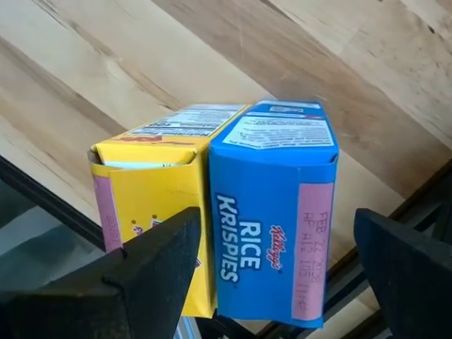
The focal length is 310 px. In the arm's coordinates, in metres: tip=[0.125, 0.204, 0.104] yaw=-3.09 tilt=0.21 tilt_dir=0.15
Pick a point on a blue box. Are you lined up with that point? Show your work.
Blue box: at (274, 151)
Spot straight below the gripper: (274, 221)
Gap right in the picture ≈ -0.001 m
Gap up in the picture ≈ 0.026 m
Picture right, in the arm's axes = (cos(yaw), sin(yaw)) = (cos(-3.09), sin(-3.09)) = (-0.999, -0.052)
Picture up, in the arm's axes = (-sin(yaw), cos(yaw)) = (0.052, -0.999)
Move = gap right × picture right + gap up × picture up = -0.001 × (-0.999, -0.052) + 0.026 × (0.052, -0.999) = (0.002, -0.026) m
Goal = tip + move = (0.125, 0.204) + (0.002, -0.026) = (0.127, 0.178) m
Length of the move = √(0.002² + (-0.026)²) = 0.026 m
Lined up (within 0.02 m)? 0.026 ≥ 0.02, so no
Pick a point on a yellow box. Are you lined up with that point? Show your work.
Yellow box: at (149, 163)
Spot straight below the gripper: (274, 221)
Gap right in the picture ≈ -0.042 m
Gap up in the picture ≈ 0.021 m
Picture right, in the arm's axes = (cos(yaw), sin(yaw)) = (cos(-3.09), sin(-3.09)) = (-0.999, -0.052)
Picture up, in the arm's axes = (-sin(yaw), cos(yaw)) = (0.052, -0.999)
Move = gap right × picture right + gap up × picture up = -0.042 × (-0.999, -0.052) + 0.021 × (0.052, -0.999) = (0.043, -0.019) m
Goal = tip + move = (0.125, 0.204) + (0.043, -0.019) = (0.168, 0.185) m
Length of the move = √(0.043² + (-0.019)²) = 0.047 m
Lined up (within 0.02 m)? 0.047 ≥ 0.02, so no
